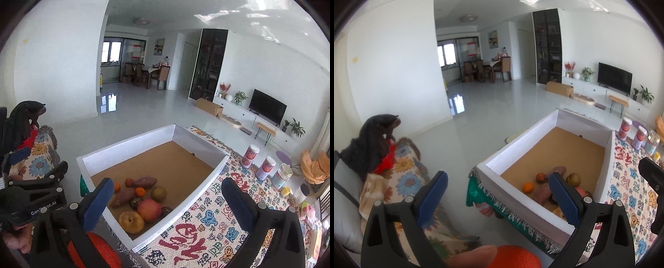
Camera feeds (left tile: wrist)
d(the glossy floor at pixel x=108, y=101, the white-walled cardboard box at pixel x=131, y=144):
257 cm
nearest to cam (pixel x=208, y=193|the glossy floor at pixel x=108, y=101):
Pixel x=208, y=193
distance camera to the white-walled cardboard box at pixel x=131, y=144:
48 cm
point-to-point distance pixel x=241, y=214–pixel x=208, y=193:
40 cm
pixel x=175, y=71 distance from viewpoint:
413 cm
shallower of pixel x=106, y=175 and pixel x=241, y=214:
Pixel x=241, y=214
range pixel x=110, y=105 to pixel x=127, y=102:
41 cm
pixel x=149, y=110 camera depth:
245 cm
